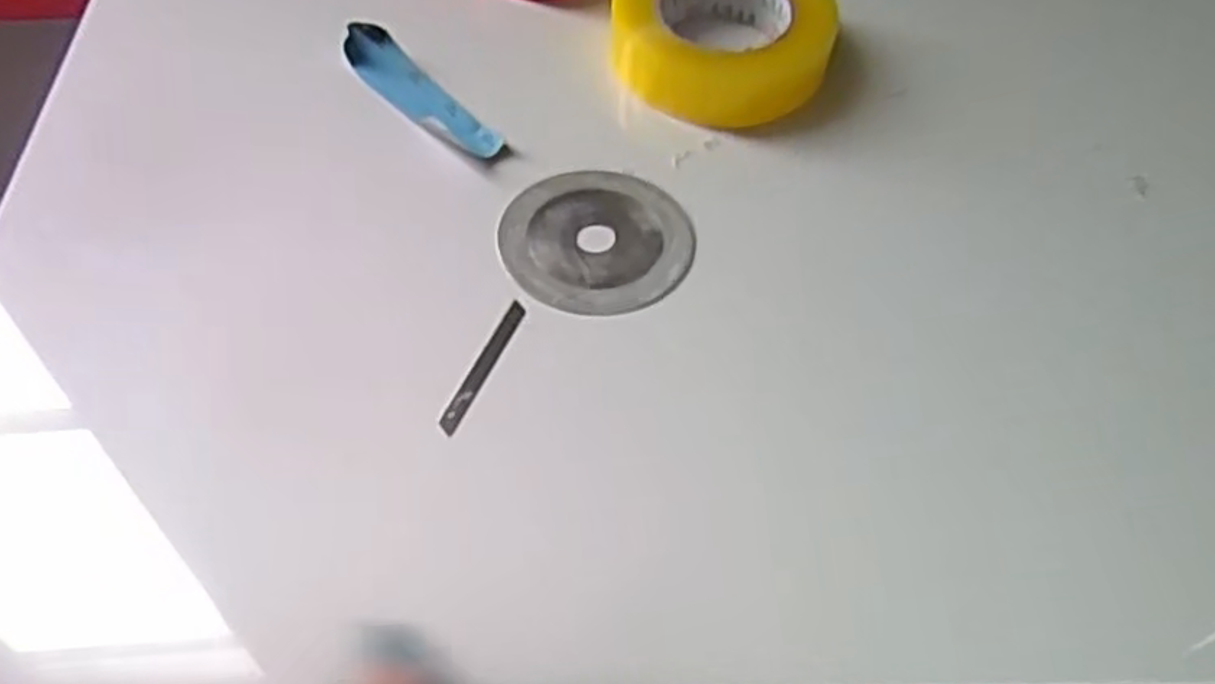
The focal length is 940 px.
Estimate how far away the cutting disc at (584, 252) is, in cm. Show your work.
Edges: (497, 244), (695, 244)
True span ≈ 10.3 cm
Apparent span = 695 − 497 = 198 px
Depth = focal length × true span ÷ apparent span = 940 × 10.3 ÷ 198 = 48.9 cm
